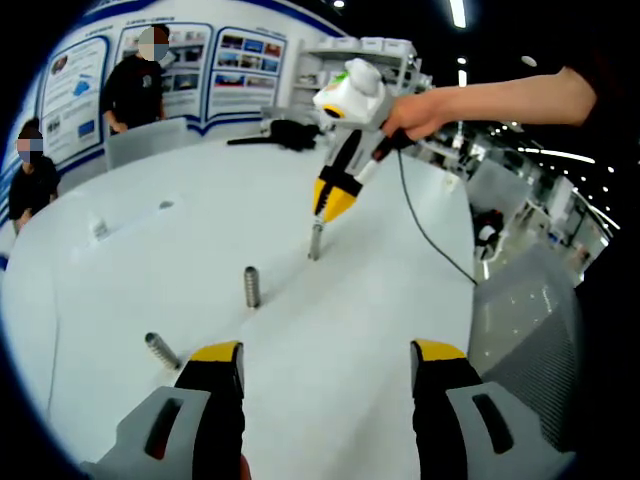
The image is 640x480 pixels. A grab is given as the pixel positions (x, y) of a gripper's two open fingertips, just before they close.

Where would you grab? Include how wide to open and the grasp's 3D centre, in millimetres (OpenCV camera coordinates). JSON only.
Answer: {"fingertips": [[236, 291], [268, 288]], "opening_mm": 36, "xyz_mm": [-77, 49, 217]}

